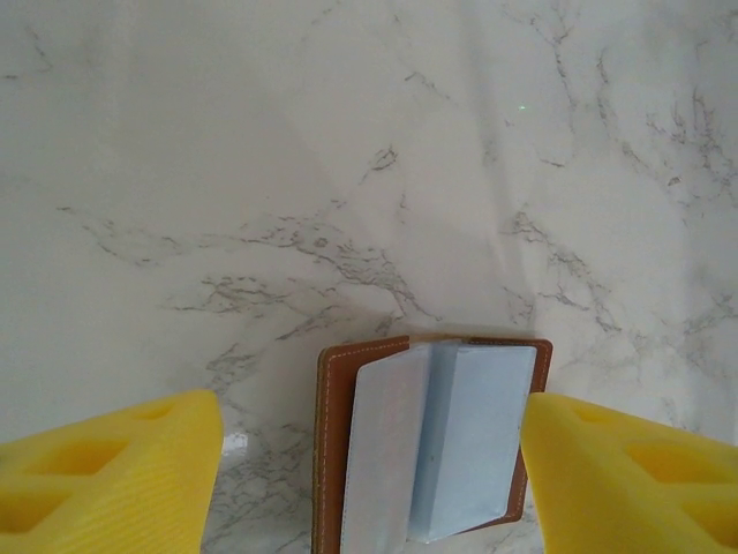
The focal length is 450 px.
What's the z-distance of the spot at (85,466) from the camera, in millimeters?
72 mm
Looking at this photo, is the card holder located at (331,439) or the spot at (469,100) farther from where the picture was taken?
the spot at (469,100)
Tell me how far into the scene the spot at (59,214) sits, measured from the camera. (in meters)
0.14 m
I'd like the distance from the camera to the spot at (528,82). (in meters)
0.22 m
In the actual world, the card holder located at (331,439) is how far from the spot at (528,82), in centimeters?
19 cm
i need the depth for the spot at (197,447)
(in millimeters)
83 mm
